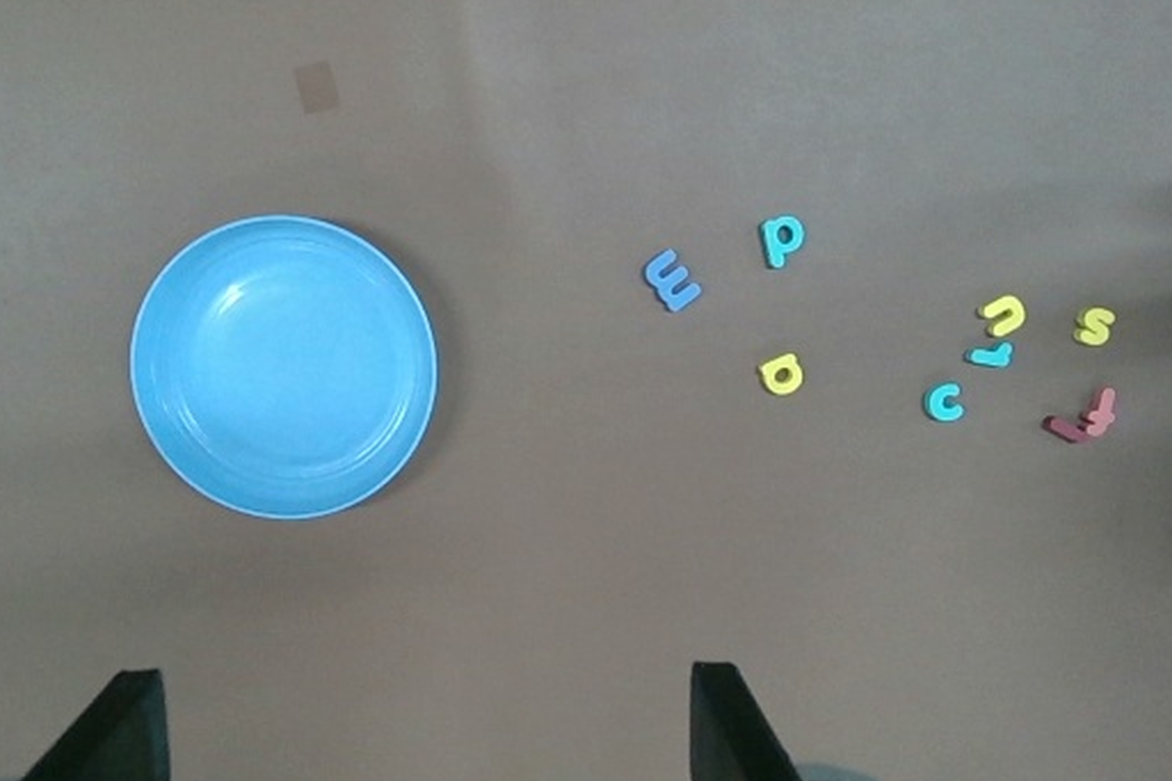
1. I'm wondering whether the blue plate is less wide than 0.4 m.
yep
